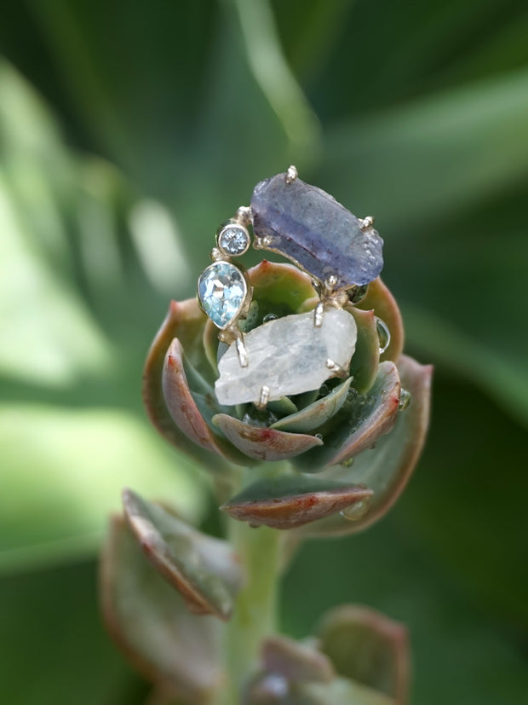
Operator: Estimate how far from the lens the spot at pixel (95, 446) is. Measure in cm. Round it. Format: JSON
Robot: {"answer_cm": 22}
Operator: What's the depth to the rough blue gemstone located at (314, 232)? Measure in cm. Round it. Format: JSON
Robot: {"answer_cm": 15}
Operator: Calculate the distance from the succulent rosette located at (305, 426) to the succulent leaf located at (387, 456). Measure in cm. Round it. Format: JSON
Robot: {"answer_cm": 2}
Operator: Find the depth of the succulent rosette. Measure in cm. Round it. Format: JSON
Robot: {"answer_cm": 15}
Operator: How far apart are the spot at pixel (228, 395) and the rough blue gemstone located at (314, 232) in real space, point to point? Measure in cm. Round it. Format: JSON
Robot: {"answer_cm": 2}
